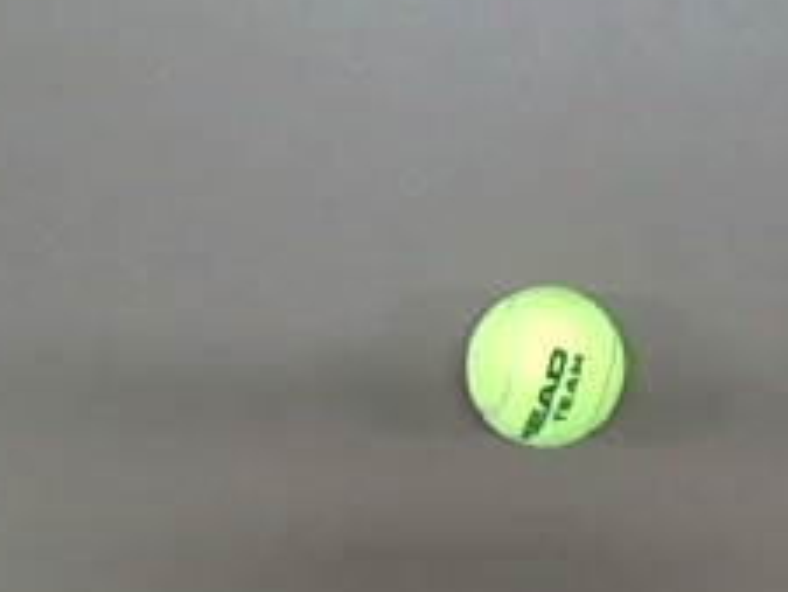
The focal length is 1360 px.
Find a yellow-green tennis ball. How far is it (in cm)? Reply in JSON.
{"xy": [548, 362], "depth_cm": 58.3}
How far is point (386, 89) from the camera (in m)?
0.607
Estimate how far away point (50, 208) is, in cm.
61.5
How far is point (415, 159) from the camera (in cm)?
61.2
